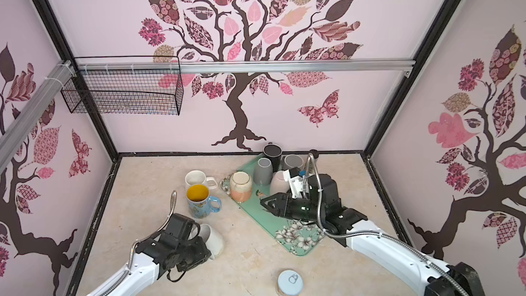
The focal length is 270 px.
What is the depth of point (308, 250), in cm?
93.1
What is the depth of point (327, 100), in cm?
109.7
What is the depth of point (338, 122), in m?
1.179
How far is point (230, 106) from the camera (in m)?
1.105
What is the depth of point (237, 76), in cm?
99.7
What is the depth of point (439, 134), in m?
0.868
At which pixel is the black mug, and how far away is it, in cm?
(272, 151), 111.1 cm
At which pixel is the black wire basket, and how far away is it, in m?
(116, 80), 0.949 m
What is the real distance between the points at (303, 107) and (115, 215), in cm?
87.3
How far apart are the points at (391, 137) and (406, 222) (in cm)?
37.1
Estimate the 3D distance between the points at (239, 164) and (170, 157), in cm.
32.2
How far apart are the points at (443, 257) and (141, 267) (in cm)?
93.2
